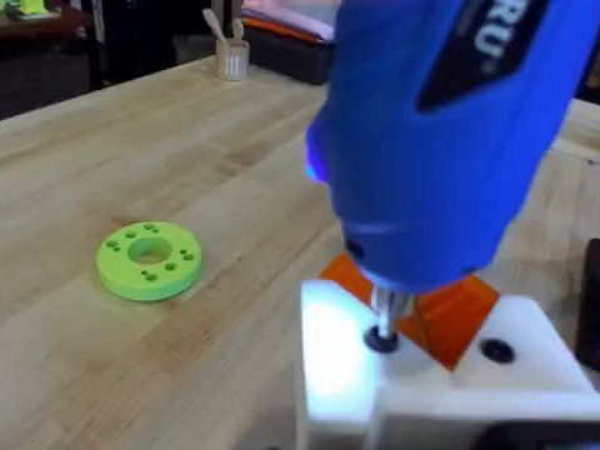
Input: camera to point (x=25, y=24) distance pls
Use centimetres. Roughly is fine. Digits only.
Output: 127
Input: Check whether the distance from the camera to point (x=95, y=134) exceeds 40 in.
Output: No.
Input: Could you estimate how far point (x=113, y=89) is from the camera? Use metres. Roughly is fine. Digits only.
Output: 0.70
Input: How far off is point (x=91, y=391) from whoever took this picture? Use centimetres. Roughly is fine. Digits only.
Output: 30
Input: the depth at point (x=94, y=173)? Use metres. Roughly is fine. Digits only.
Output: 0.51
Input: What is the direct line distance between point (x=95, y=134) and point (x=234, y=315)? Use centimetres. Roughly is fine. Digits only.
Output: 36
